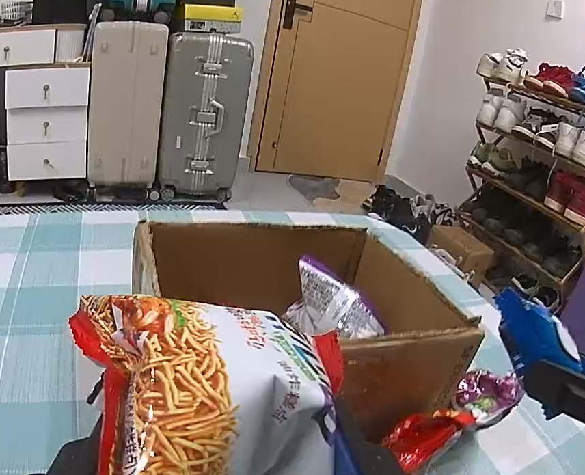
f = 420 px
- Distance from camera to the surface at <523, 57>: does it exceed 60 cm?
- Yes
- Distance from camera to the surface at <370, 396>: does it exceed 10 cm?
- Yes
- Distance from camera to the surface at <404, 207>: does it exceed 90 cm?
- Yes
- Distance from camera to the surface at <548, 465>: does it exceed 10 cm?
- Yes
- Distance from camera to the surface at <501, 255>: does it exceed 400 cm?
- No
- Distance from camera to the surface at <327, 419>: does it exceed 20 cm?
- No
